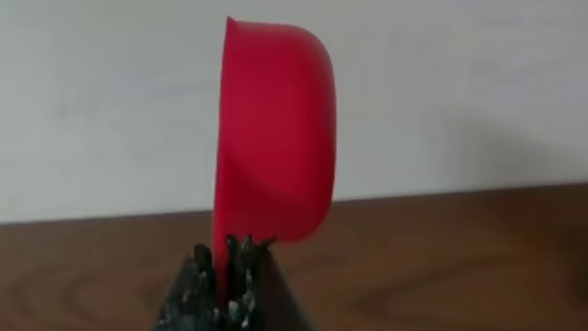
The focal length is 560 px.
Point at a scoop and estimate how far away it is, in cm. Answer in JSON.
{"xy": [274, 177], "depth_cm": 10.4}
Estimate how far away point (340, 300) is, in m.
0.412
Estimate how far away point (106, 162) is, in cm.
59.9
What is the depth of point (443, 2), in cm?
36.4
